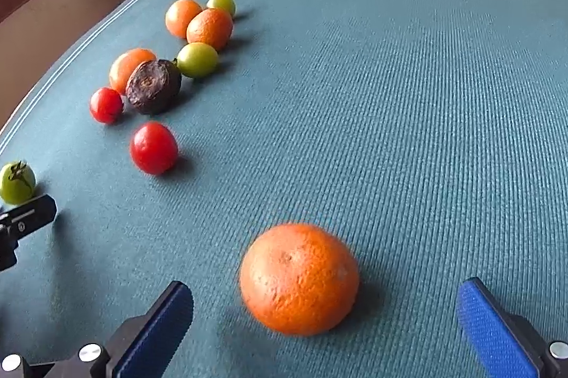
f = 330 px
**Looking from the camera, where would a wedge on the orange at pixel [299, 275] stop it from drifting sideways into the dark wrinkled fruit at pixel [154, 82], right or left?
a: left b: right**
a

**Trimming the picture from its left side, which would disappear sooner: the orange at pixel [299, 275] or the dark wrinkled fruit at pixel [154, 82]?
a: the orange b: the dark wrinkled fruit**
b

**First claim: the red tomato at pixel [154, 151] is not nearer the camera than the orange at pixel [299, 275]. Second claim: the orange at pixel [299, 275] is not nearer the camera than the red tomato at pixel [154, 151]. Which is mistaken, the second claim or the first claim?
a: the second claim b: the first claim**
a

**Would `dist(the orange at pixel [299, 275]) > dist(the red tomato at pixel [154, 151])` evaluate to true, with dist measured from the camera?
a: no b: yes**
a

